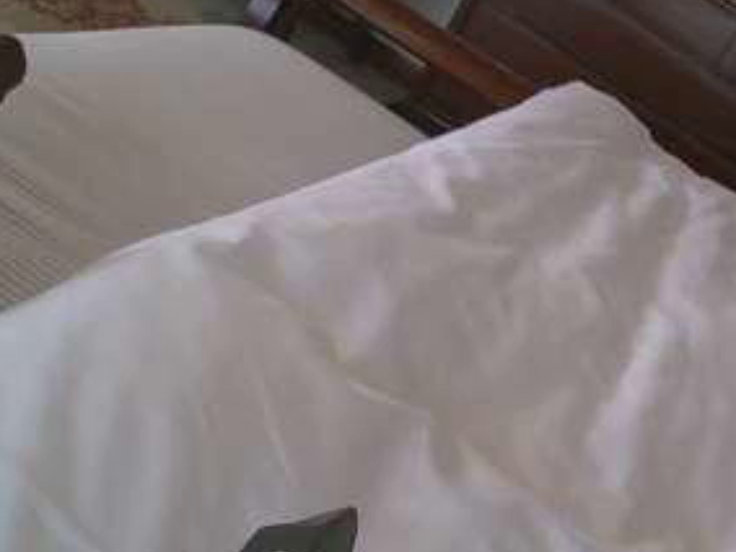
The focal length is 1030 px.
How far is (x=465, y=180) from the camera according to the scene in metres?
0.852

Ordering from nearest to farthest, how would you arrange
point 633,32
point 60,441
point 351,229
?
1. point 60,441
2. point 351,229
3. point 633,32

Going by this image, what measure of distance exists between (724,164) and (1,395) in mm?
2850

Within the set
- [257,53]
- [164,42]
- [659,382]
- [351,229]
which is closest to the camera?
[351,229]

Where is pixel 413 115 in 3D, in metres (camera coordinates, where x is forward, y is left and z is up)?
(3.207, -0.148, 0.499)

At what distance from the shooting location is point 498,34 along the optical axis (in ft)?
10.073

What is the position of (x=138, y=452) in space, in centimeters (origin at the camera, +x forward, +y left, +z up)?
(36.6, 7.7, -6.0)

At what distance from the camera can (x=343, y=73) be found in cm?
341.8

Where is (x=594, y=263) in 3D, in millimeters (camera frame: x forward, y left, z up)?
(882, -199, 12)

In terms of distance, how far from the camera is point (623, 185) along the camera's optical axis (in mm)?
1215

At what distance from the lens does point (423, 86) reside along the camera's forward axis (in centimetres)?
321.5

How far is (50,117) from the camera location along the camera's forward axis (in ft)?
3.393

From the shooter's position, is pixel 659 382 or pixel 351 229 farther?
pixel 659 382

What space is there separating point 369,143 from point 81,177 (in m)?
0.559

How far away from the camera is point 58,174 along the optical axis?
3.117 feet

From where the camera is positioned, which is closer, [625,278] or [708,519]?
[708,519]

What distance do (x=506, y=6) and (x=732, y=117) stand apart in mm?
748

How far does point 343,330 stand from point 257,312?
0.202 ft

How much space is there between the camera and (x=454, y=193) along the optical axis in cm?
81.3

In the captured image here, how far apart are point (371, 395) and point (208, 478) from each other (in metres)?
0.127

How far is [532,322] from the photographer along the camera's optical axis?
692 millimetres

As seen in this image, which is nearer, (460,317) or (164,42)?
(460,317)

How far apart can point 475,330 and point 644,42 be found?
2513 mm
